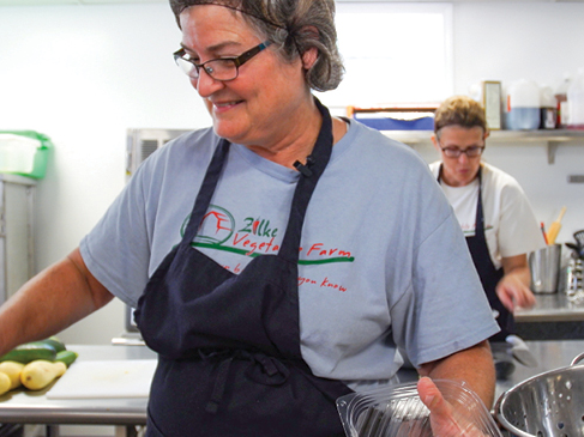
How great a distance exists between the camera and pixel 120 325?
3.62 meters

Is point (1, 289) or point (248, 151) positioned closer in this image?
point (248, 151)

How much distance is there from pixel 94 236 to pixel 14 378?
824 mm

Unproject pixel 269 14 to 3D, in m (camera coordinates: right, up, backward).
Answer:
(-0.04, 0.32, -0.95)

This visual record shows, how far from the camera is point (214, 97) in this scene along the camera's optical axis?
977 millimetres

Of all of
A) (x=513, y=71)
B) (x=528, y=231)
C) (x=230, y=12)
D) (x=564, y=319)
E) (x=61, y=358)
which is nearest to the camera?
(x=230, y=12)

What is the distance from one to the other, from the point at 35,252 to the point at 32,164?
0.55m

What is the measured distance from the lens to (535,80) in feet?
11.6

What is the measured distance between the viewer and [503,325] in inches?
89.8

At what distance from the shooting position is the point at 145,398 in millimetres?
1642

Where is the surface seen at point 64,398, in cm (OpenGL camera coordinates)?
(-61, -48, -162)

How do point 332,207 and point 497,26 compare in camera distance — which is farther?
point 497,26

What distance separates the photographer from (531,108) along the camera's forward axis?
3.24 m

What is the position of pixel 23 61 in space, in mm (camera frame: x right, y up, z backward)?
(-1606, 940, -3598)

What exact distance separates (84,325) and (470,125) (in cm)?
257

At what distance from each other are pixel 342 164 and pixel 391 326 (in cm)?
29

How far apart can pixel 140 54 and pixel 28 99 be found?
0.73 metres

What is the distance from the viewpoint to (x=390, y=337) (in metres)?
1.04

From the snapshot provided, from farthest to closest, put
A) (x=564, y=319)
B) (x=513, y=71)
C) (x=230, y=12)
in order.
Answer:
(x=513, y=71), (x=564, y=319), (x=230, y=12)

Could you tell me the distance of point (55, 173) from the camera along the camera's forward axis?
3592mm

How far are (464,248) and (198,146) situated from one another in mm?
517

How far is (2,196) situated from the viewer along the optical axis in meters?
3.07

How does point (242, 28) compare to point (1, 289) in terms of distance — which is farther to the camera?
point (1, 289)
